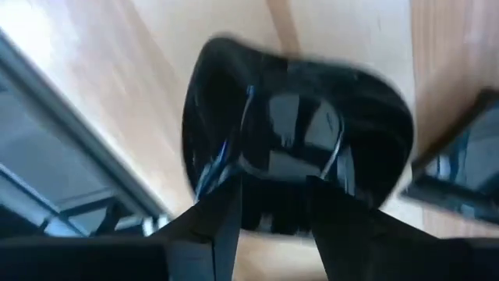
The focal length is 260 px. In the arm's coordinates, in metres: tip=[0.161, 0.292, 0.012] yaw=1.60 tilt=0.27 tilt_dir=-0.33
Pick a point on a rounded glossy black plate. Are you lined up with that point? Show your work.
Rounded glossy black plate: pixel (295, 148)
Spot straight below the gripper: (274, 185)
Offset right in the image ≈ 0.007 m
Offset up in the image ≈ 0.021 m
Image right, in the arm's axes = (cos(yaw), sin(yaw)) = (cos(1.60), sin(1.60)) = (-0.029, 1.000)
Image up, in the arm's axes = (-sin(yaw), cos(yaw)) = (-1.000, -0.029)
Move = offset right × image right + offset up × image up = 0.007 × (-0.029, 1.000) + 0.021 × (-1.000, -0.029) = (-0.021, 0.006) m
Target = tip + move = (0.161, 0.292) + (-0.021, 0.006) = (0.140, 0.298) m
Length of the move = √((-0.021)² + 0.006²) = 0.022 m
Lined up (within 0.02 m)? 0.022 ≥ 0.02, so no
